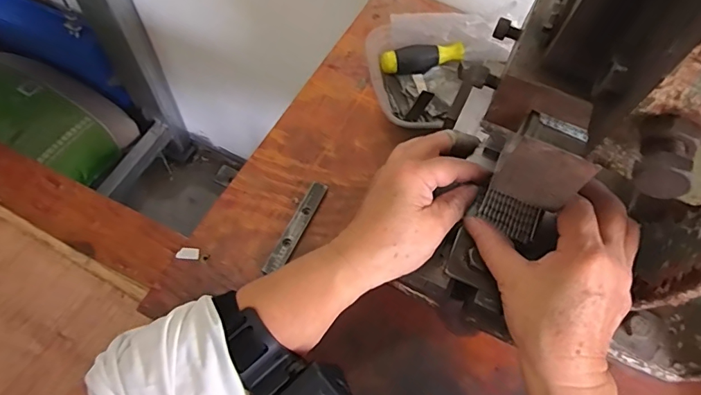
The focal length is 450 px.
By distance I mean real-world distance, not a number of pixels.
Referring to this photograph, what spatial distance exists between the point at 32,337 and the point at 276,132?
1.215ft

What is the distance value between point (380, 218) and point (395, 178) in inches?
1.14

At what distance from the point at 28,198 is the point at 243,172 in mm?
436

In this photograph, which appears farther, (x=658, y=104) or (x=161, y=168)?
(x=161, y=168)

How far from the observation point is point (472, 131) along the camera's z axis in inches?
14.48

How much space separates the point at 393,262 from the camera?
28.4 cm

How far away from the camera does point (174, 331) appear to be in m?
0.273

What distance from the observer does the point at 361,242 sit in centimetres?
28.2

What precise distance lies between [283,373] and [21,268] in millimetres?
458

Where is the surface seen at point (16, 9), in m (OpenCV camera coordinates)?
(-0.793, -0.446, 1.064)

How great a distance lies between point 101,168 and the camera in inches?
44.11

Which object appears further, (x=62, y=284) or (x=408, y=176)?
(x=62, y=284)

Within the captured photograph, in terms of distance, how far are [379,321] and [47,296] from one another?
418mm

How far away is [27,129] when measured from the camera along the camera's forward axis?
3.189 feet

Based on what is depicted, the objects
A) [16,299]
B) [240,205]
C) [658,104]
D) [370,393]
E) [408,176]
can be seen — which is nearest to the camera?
[658,104]

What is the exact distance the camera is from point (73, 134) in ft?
3.387

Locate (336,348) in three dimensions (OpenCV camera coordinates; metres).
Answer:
(-0.012, 0.125, 0.374)

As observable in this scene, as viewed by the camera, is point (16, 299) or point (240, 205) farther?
point (16, 299)

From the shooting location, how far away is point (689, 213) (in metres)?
0.287

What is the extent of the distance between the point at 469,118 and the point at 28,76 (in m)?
1.086

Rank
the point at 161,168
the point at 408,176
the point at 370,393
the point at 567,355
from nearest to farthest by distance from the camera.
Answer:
the point at 567,355 < the point at 408,176 < the point at 370,393 < the point at 161,168

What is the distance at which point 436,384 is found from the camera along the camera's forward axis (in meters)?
0.365

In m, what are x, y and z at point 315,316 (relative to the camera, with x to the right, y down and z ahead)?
(-0.022, 0.074, 0.281)
